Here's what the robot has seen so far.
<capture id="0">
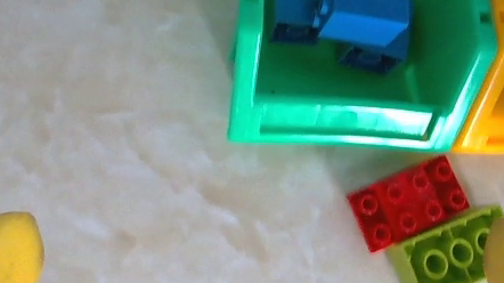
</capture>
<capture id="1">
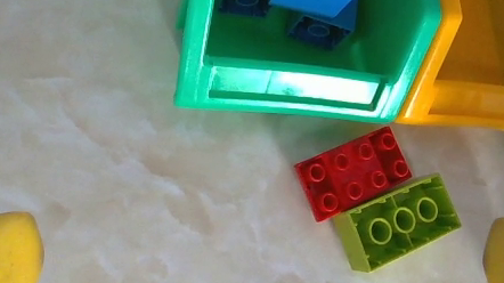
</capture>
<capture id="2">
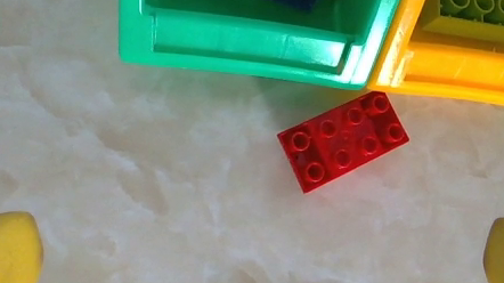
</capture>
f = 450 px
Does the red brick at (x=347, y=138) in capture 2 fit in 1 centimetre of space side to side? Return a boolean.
False

